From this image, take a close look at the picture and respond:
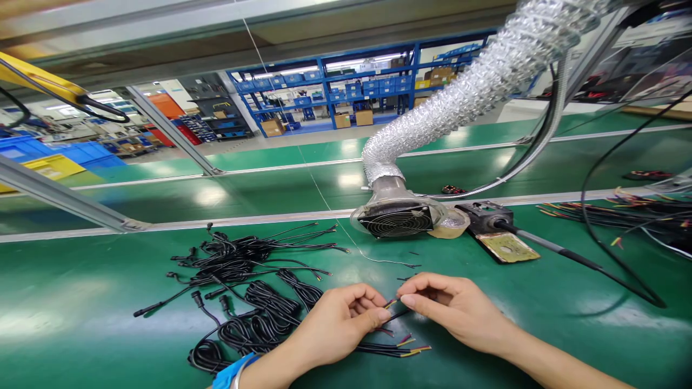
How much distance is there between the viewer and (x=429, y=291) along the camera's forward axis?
9.35 inches

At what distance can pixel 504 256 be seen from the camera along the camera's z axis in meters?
0.305

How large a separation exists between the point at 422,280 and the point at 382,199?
151 millimetres

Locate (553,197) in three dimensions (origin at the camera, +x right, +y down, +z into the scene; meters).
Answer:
(0.539, -0.002, 0.448)

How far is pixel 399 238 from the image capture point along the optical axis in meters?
0.385

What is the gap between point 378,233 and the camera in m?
0.348

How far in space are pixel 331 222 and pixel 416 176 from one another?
436mm

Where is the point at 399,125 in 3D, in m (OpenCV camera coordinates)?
(0.090, -0.175, 0.307)

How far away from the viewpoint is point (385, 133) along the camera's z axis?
13.04 inches

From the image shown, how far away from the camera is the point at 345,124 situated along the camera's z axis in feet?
13.727

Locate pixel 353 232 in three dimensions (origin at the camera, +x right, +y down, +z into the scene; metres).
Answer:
(0.012, 0.115, 0.425)

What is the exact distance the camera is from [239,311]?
303mm

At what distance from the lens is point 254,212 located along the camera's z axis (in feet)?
2.998

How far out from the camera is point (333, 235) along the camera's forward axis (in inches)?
16.11
